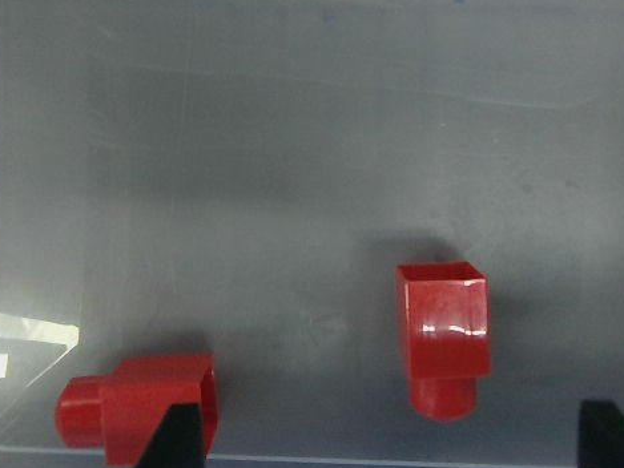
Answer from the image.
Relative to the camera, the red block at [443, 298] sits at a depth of 22.8 centimetres.
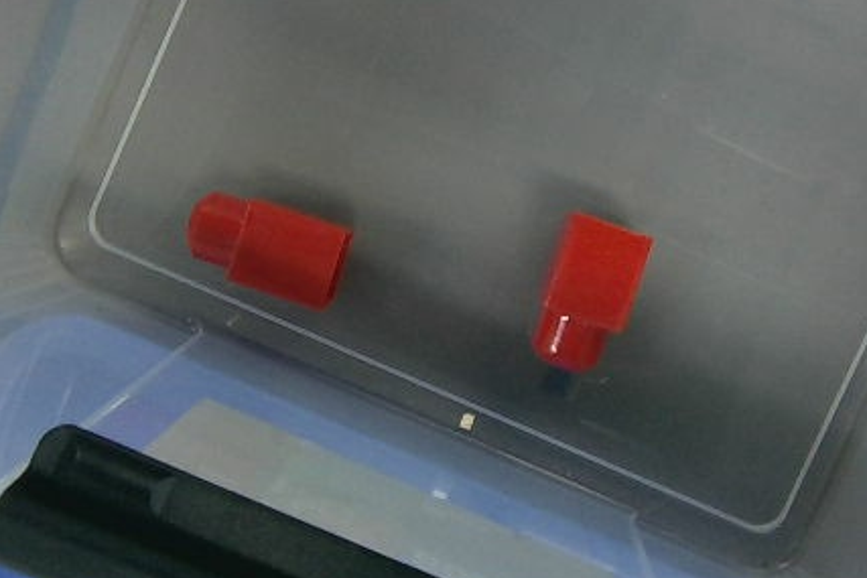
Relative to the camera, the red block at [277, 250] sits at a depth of 34.5 centimetres.
